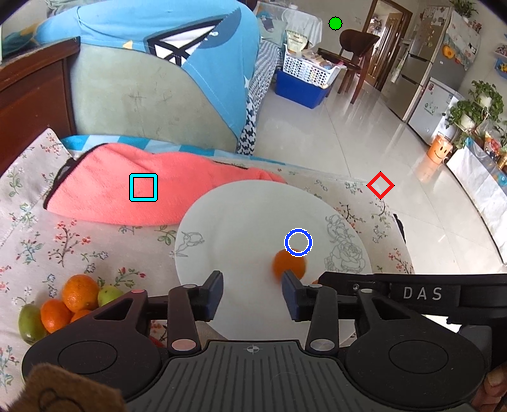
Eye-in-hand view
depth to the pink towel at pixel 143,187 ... 0.230 meters
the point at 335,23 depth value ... 2.902 meters
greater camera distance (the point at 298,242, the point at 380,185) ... the point at 380,185
